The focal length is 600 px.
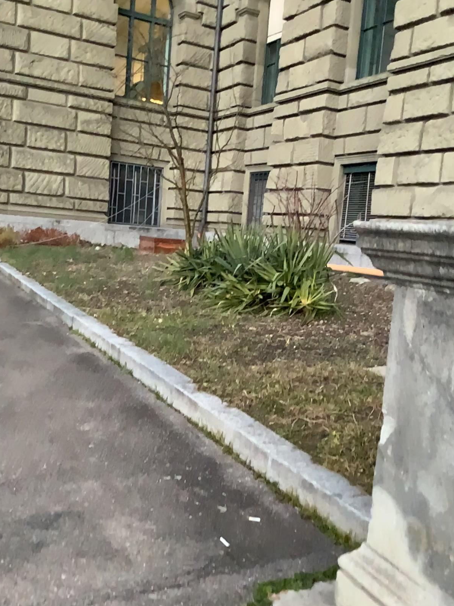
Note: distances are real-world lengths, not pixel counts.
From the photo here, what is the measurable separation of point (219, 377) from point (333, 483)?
1.33 meters

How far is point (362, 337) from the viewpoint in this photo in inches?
172

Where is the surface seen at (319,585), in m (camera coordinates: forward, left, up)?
(1.78, -0.27, -0.83)

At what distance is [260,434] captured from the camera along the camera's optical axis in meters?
2.66

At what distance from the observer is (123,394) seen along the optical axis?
3484 millimetres

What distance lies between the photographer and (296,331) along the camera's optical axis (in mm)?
4605

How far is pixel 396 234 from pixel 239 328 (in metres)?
3.39

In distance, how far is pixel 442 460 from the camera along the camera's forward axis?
1399 mm

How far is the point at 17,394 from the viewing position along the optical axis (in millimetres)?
3348

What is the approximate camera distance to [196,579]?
5.76 feet

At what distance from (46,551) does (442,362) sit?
4.24 ft

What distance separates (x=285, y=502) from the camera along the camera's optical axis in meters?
2.41

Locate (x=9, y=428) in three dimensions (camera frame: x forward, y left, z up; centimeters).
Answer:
(285, 101, -58)

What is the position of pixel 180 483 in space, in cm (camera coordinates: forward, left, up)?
(241, 18, -71)

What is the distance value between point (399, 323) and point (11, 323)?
4102mm

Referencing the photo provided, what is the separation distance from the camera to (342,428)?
2.66 metres

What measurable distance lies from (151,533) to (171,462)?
1.94 ft

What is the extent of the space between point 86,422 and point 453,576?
1995mm
